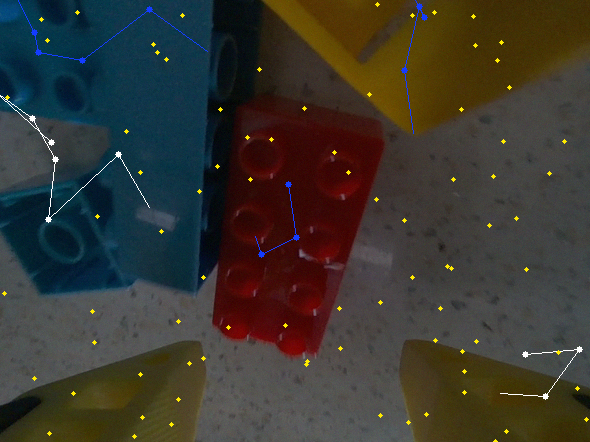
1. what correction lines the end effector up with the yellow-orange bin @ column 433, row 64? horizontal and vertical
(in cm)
1.6 right; 7.0 up
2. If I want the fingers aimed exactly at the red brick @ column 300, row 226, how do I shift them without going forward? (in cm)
0.1 left; 3.7 up
